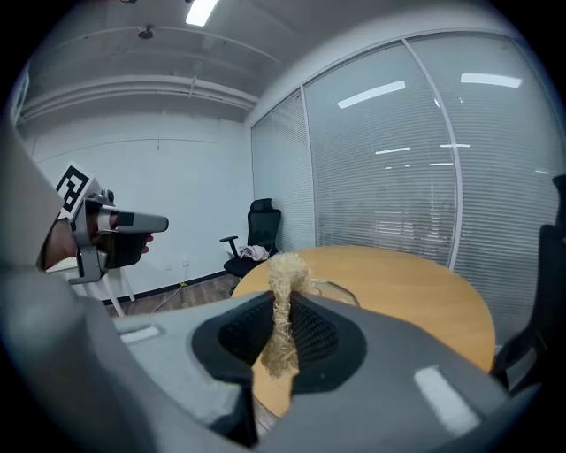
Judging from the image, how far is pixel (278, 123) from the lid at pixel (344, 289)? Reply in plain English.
A straight line from pixel (278, 123) to the lid at pixel (344, 289) would be 1.83 m long.
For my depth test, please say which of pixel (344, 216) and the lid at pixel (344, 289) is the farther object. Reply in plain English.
As for pixel (344, 216) and the lid at pixel (344, 289), the farther away is pixel (344, 216).
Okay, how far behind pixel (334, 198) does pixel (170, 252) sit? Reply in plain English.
The camera's distance to pixel (170, 252) is greater than its distance to pixel (334, 198) by 0.40 m.
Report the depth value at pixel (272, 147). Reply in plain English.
The distance from the camera to pixel (272, 147) is 1.57 m.
